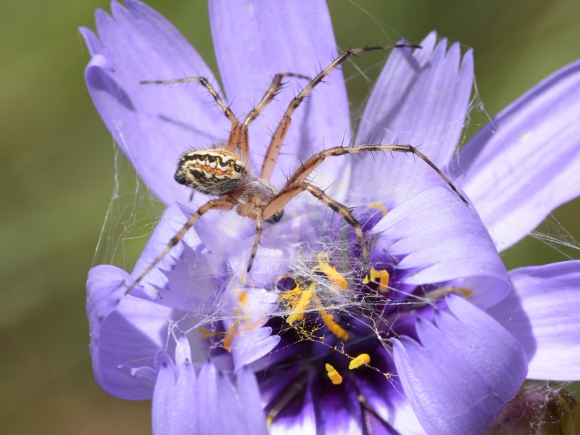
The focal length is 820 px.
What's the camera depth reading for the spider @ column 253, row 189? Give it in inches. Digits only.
2.1

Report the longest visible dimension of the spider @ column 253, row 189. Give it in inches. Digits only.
0.9

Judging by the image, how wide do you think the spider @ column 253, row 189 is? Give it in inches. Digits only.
0.6

